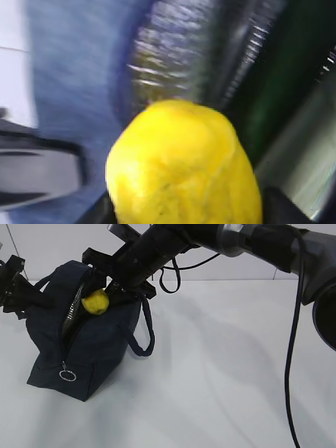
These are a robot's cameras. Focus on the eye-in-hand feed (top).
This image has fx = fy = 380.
The lemon near (186, 210) sits 0.023m from the gripper's fingertips.
